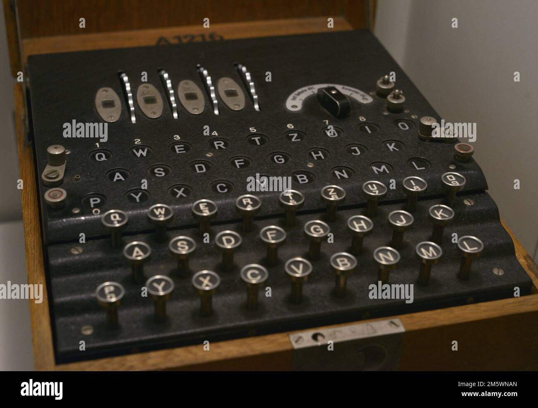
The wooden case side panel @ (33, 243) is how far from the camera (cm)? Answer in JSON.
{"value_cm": 66.6}
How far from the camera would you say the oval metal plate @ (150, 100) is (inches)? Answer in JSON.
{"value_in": 29.5}
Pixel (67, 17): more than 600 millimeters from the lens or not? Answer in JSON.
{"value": true}
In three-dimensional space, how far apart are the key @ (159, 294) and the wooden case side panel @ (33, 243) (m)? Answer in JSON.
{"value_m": 0.105}
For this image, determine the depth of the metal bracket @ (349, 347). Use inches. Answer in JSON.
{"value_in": 24.3}
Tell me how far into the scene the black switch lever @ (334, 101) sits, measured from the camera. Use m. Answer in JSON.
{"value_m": 0.741}
